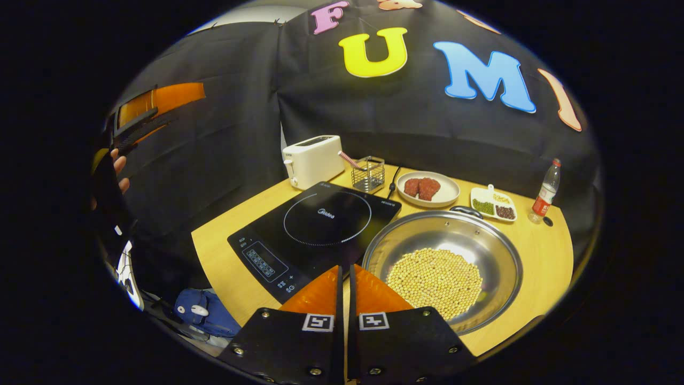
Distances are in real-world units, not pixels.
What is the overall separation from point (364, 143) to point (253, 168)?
2.435ft

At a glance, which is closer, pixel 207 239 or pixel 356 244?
pixel 356 244

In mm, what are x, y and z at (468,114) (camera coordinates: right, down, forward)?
(421, -312, 402)

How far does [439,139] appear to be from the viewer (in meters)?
0.526

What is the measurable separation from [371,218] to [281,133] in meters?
0.853

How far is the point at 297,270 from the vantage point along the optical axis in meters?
0.244

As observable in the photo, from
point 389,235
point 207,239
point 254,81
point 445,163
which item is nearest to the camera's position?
point 389,235

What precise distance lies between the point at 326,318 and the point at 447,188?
1.892ft

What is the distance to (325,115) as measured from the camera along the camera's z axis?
0.759 m

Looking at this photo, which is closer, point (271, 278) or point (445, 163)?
point (271, 278)

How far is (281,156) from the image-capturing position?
1.013m

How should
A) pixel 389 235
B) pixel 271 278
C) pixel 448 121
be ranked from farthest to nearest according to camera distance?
pixel 448 121 > pixel 389 235 > pixel 271 278

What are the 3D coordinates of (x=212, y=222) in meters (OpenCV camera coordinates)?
(-0.430, 0.096, 0.443)

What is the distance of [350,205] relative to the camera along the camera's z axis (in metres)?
0.400

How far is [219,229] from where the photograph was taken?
407 mm

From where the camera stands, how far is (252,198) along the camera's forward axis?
0.565 meters

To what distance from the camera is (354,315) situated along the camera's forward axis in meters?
0.071

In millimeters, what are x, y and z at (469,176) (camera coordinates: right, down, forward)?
(473, -86, 517)

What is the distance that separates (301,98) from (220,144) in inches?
23.08

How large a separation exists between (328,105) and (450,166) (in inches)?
24.12

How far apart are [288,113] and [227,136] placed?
434mm

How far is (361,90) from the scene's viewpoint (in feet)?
1.921

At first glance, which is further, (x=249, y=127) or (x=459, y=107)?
(x=249, y=127)
